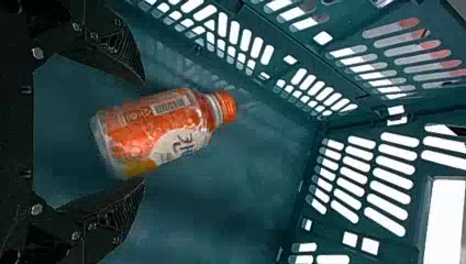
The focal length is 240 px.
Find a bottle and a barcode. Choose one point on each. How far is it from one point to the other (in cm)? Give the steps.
Bottle: at (154, 130), depth: about 19.7 cm
Barcode: at (161, 109), depth: about 20.6 cm
Offset in the image plane: about 1.8 cm
Depth offset = 20.6 - 19.7 = 0.9 cm
Total distance = sqrt(offset in the image plane^2 + depth offset^2) = sqrt(1.8^2 + 0.9^2) = 2.0 cm
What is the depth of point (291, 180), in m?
0.322
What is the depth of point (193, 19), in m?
0.237
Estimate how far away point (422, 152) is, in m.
0.211
